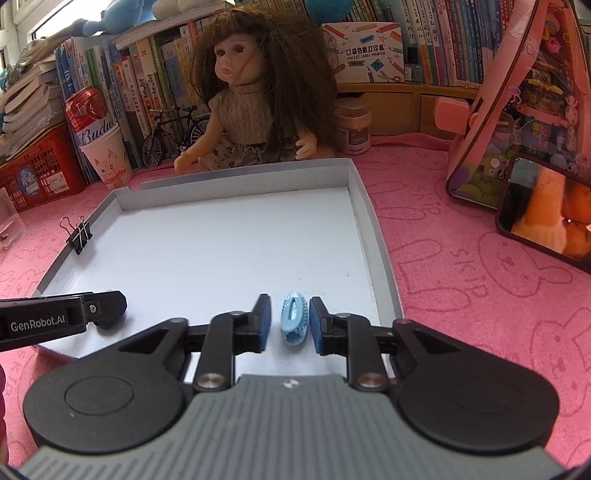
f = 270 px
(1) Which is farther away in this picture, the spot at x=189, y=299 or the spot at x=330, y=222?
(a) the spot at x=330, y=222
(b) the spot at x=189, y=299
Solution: (a)
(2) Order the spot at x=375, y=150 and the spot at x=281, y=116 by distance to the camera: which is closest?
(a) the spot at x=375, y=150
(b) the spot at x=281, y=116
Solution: (b)
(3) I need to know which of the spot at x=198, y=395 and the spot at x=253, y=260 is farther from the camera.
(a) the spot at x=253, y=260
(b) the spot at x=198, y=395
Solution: (a)
